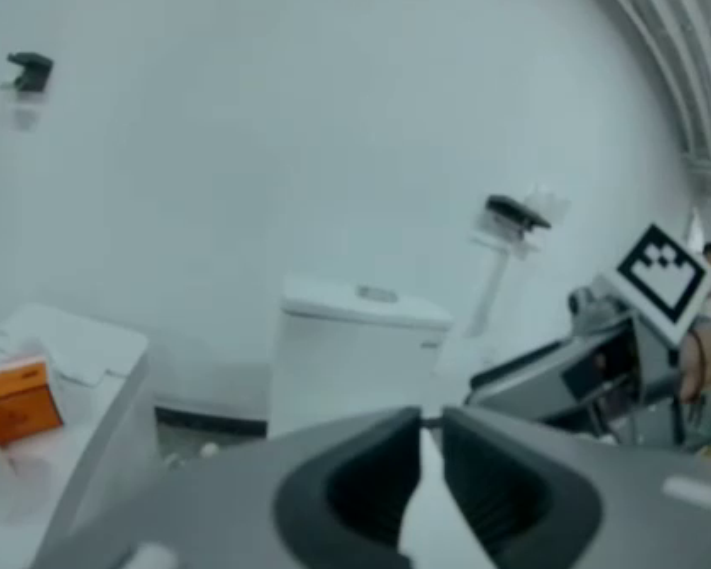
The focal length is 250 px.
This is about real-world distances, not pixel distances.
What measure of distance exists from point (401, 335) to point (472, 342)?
2.119ft

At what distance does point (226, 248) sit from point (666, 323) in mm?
858

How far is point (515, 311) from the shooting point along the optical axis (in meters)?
0.99

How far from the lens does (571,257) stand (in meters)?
0.97

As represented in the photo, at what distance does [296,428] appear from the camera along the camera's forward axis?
0.52 m

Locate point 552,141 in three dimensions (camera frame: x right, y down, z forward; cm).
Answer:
(78.6, -62.1, 77.3)

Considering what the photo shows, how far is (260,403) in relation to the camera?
0.90 metres

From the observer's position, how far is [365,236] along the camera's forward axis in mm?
789

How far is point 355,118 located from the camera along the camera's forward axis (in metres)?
0.67

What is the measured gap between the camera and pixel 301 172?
0.70m

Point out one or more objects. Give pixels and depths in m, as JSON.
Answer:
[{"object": "black wall holder", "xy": [518, 209], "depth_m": 0.741}]

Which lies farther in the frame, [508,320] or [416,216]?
[508,320]

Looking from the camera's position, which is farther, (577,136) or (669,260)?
(577,136)

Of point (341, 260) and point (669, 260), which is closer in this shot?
point (669, 260)

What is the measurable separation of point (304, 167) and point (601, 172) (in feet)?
4.68

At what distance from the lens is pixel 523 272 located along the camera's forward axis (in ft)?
3.08

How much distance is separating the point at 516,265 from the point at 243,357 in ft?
3.56

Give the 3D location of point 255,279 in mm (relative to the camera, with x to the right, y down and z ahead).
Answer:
(-296, -14, 773)
